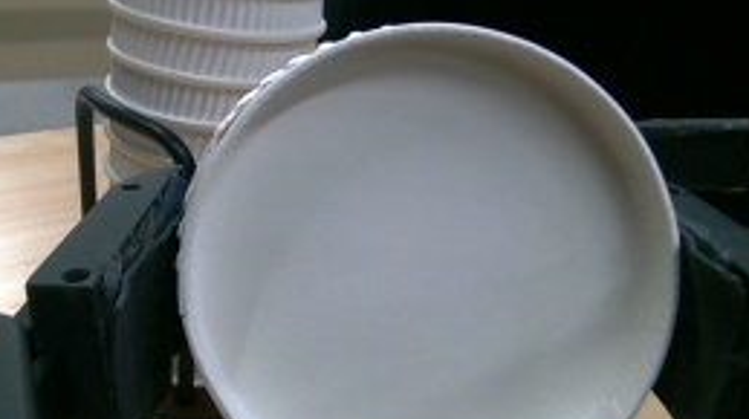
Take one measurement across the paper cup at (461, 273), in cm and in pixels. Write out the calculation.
Actual size ≈ 6.7 cm
Endpoints: (180, 273), (675, 273)
Size in pixels = 675 - 180 = 495 px
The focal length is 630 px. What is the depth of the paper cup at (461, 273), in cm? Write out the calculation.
Depth = focal length · actual size / size in pixels = 630 · 6.7 / 495 = 8.5 cm
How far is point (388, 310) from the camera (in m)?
0.090
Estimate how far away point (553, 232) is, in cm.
8.9
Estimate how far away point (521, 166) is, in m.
0.089
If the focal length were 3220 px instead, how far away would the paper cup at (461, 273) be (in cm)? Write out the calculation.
Depth = focal length · actual size / size in pixels = 3220 · 6.7 / 495 = 43.6 cm
